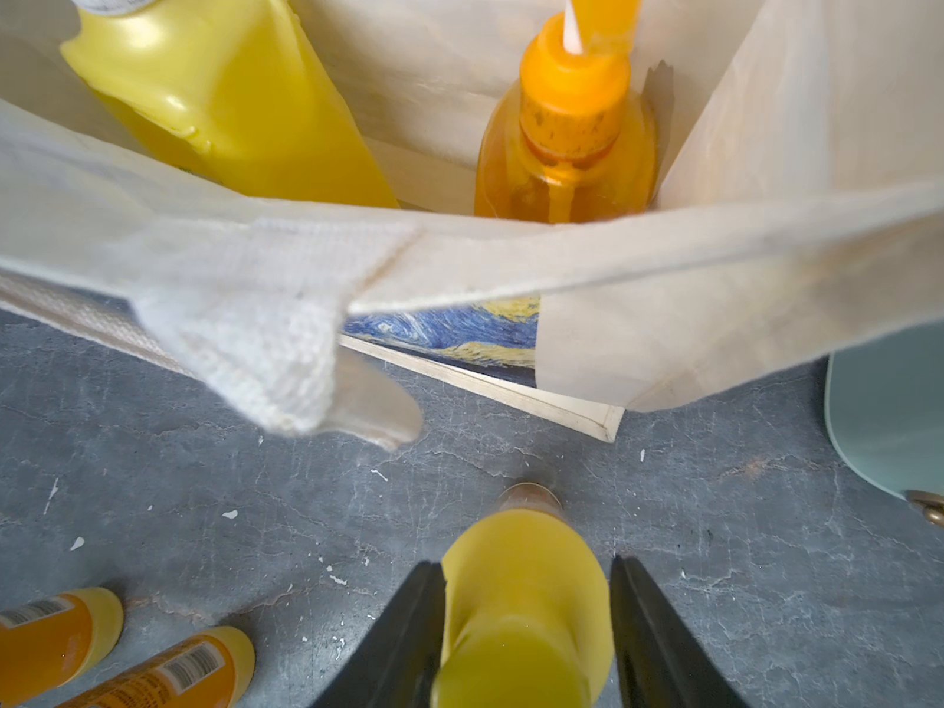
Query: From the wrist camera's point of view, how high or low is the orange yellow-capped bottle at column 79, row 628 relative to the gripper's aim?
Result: 180 millimetres down
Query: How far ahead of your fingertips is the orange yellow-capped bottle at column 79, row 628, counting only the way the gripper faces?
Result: 92 millimetres
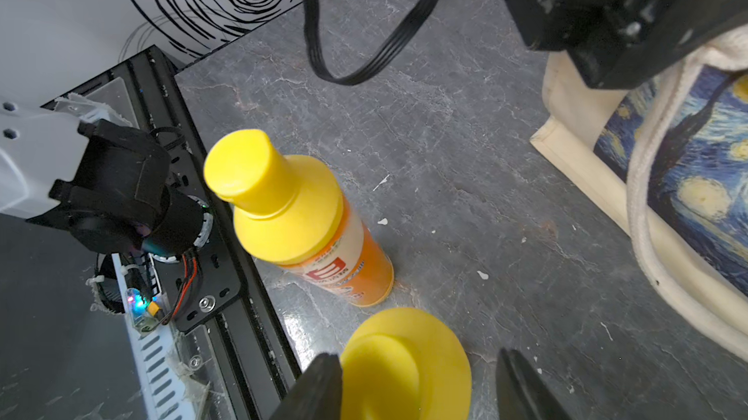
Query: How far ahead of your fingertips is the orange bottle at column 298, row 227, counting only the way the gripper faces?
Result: 67 millimetres
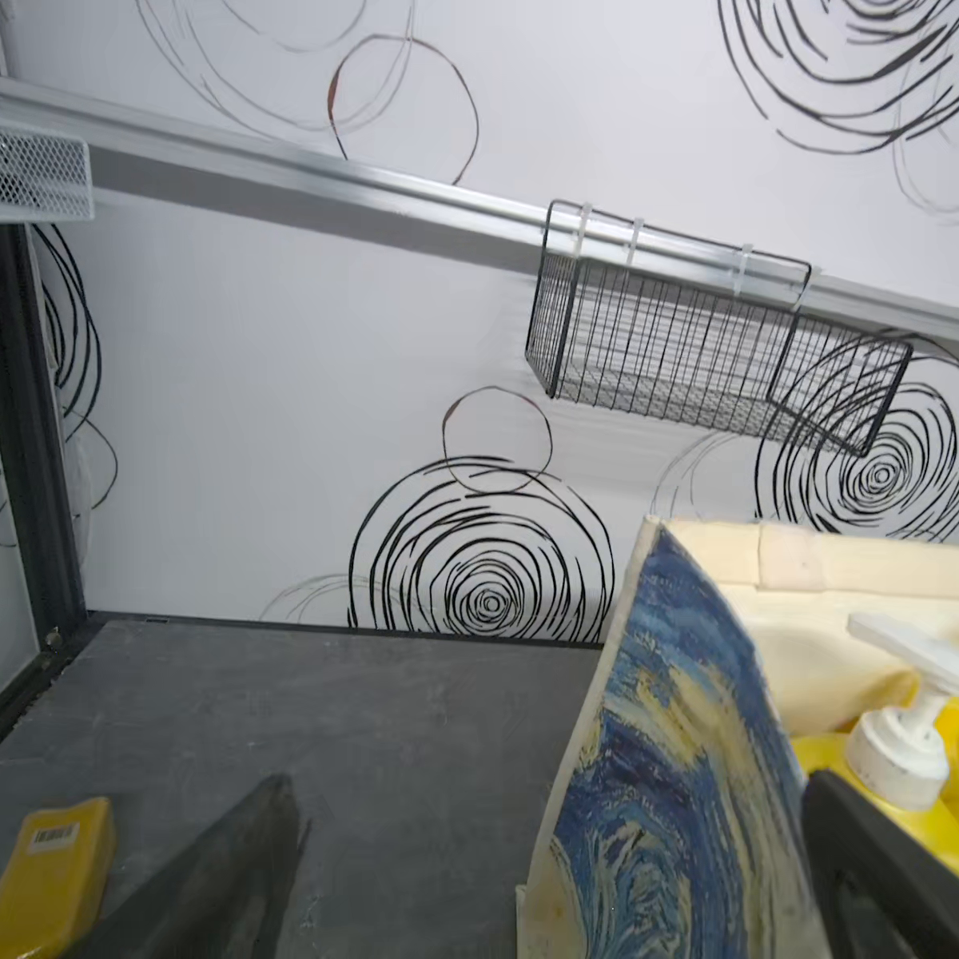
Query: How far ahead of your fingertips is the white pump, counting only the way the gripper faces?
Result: 89 millimetres
